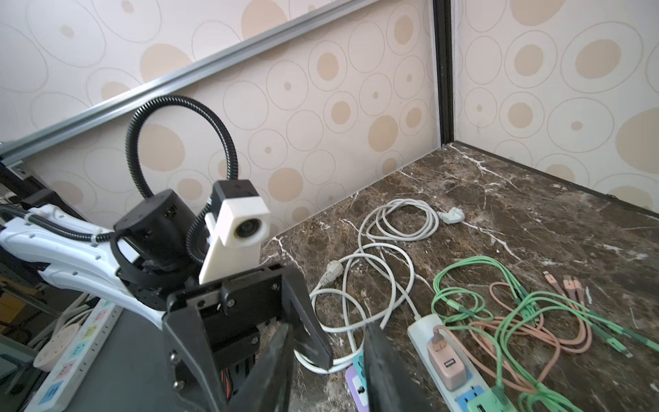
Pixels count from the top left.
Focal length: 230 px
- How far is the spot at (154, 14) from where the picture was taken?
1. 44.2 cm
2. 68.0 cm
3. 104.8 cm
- 1
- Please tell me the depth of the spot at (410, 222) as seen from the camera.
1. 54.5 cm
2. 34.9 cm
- 1
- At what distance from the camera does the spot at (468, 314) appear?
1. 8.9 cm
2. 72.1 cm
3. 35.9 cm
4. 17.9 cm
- 3
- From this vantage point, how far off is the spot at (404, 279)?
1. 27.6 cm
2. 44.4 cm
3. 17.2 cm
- 2
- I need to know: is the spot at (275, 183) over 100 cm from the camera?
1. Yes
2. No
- 2
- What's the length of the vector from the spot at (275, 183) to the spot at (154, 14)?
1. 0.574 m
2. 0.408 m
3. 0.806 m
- 2
